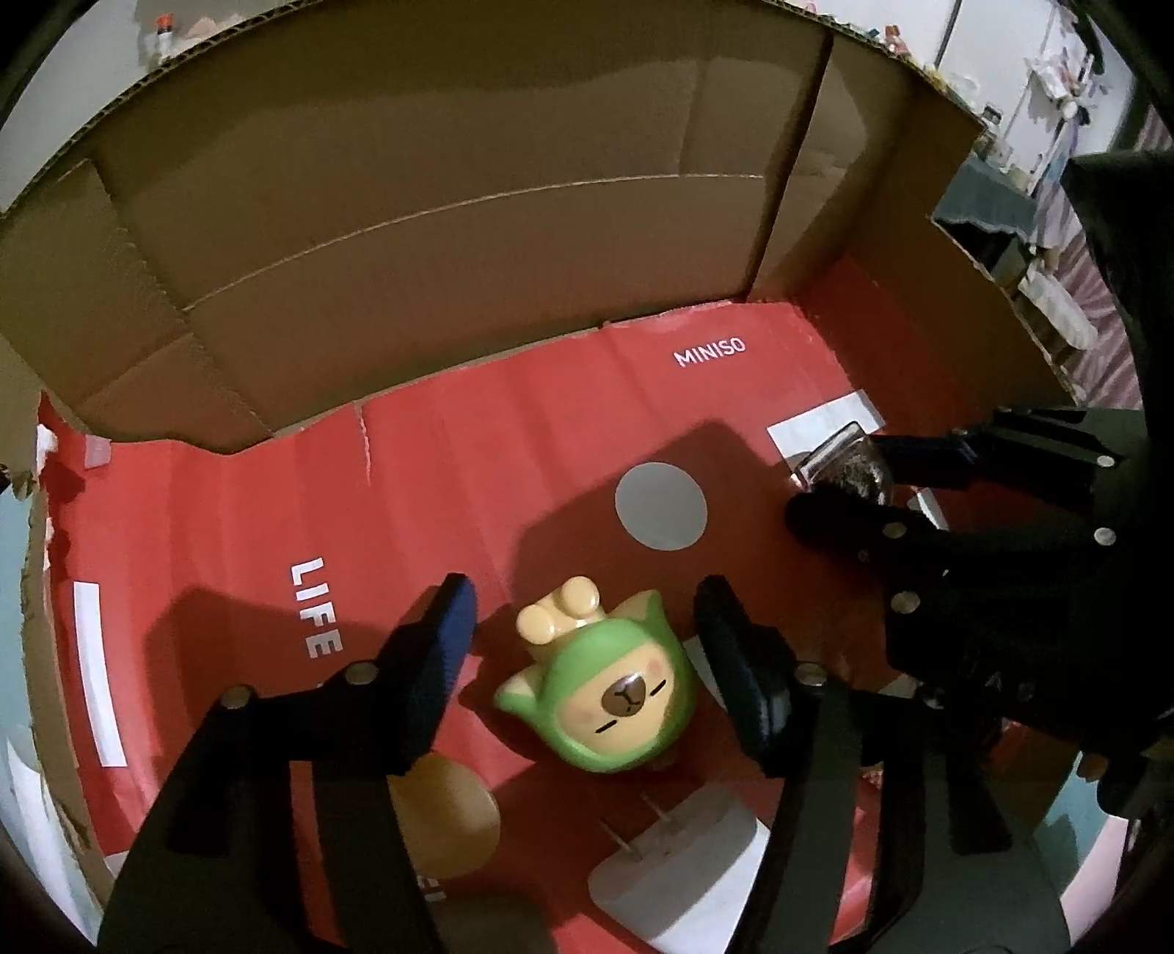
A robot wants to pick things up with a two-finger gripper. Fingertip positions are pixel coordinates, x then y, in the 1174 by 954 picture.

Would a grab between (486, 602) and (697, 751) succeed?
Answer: Yes

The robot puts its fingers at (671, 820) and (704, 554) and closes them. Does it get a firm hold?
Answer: No

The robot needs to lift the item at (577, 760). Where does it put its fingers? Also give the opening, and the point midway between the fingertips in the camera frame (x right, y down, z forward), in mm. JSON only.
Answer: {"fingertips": [[582, 560], [599, 802]], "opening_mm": 68, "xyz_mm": [2, 56, 109]}

